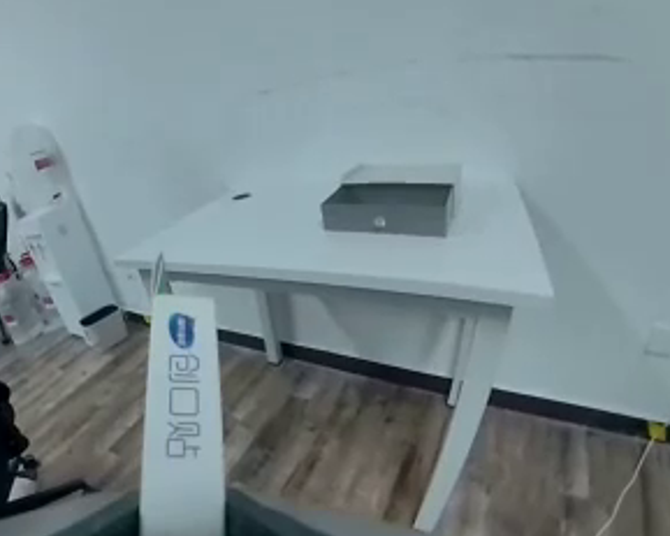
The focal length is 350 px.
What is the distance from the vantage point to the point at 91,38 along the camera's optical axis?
110.4cm

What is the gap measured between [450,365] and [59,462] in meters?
1.547

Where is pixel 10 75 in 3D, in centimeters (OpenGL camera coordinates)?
(-161.9, 118.5, -128.1)

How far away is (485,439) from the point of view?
1.153 m

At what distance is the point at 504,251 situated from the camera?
60.6cm

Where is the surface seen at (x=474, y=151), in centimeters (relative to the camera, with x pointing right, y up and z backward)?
(37.8, 30.4, -98.8)

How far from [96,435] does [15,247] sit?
6.123ft

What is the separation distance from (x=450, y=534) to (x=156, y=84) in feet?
5.738

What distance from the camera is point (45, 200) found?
1416 millimetres

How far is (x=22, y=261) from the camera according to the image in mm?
1791

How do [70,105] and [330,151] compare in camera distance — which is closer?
[330,151]

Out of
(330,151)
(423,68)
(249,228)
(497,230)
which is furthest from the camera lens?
(330,151)

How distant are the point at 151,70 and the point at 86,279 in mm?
1204

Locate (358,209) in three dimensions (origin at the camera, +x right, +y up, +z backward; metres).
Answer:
(0.046, 0.110, -0.711)

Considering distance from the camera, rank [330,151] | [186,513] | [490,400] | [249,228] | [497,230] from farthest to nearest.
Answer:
[490,400], [330,151], [249,228], [497,230], [186,513]

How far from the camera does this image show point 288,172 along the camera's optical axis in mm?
1182

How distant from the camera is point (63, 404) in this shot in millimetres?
1215

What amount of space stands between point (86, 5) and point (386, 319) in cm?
169.3

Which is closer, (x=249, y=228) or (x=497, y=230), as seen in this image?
(x=497, y=230)

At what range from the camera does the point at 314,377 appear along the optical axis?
1.435 meters

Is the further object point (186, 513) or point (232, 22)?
point (232, 22)

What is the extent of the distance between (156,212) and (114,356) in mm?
834

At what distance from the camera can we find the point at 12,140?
1.219 m
